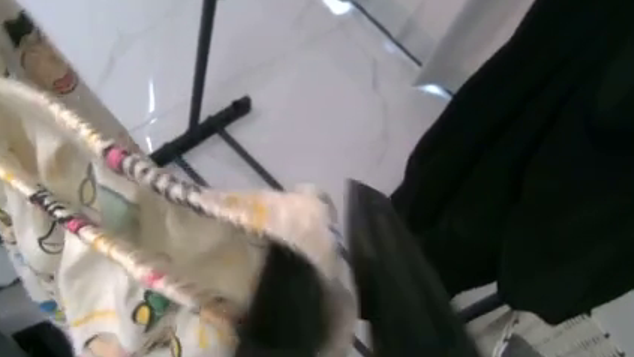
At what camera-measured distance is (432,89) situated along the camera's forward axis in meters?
1.624

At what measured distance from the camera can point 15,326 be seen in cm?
67.8

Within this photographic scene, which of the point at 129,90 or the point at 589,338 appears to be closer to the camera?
the point at 589,338

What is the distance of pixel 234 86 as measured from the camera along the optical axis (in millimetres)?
1388

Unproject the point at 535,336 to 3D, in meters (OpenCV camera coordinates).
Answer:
(0.393, 0.286, 0.873)

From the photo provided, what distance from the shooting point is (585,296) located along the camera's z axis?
0.490 m

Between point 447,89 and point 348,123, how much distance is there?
1.317 ft

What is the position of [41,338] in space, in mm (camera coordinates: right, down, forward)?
(-414, 239, 689)

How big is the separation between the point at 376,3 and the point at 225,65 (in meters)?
0.583

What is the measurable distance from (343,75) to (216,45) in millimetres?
398

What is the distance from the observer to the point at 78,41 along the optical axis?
1299 mm

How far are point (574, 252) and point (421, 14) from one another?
126.1 cm

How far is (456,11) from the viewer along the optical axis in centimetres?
144.1

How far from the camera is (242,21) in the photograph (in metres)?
1.529

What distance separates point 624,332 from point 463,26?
0.975 m

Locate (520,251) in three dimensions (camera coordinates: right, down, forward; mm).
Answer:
(212, 77, 512)

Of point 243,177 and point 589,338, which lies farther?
point 243,177

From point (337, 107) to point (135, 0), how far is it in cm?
67.4

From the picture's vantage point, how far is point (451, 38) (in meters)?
1.491

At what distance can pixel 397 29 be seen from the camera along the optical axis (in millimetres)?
1653
